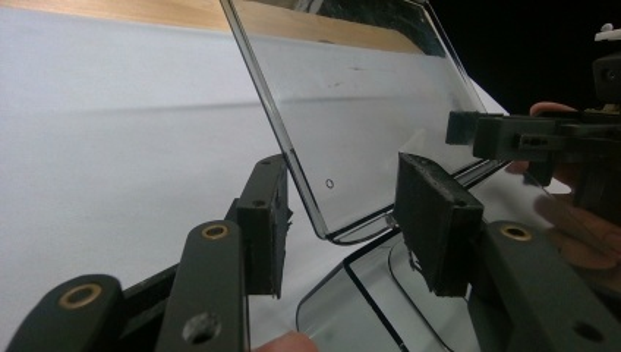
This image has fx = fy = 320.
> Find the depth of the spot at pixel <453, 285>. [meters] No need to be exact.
Around 0.07 meters.
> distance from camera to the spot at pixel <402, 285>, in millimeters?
Around 154 millimeters.
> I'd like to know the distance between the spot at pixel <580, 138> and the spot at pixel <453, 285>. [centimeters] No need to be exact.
Around 16 centimeters.
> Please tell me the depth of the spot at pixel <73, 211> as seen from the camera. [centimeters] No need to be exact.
Around 11 centimeters.
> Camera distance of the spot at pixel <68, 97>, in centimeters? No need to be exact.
Around 14 centimeters.
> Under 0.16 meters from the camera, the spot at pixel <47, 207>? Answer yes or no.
Yes.
